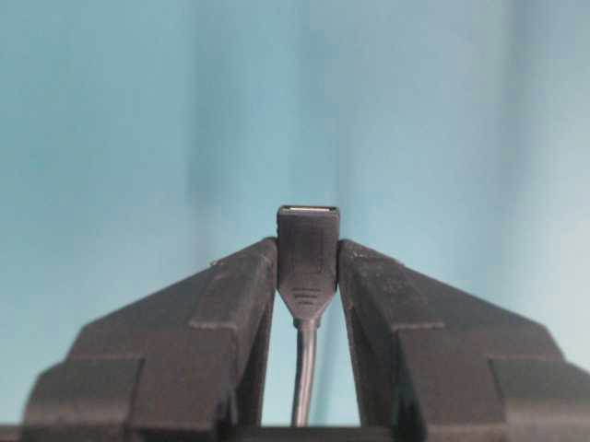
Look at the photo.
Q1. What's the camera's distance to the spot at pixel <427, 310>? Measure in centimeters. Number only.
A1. 9.1

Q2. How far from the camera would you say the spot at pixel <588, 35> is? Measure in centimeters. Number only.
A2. 20.8

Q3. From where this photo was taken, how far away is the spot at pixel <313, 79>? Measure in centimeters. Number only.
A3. 21.1

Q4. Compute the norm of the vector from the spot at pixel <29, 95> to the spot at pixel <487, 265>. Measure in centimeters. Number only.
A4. 18.3

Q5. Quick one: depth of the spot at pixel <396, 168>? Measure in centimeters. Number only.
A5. 21.9

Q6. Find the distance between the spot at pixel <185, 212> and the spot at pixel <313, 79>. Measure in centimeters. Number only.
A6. 6.8

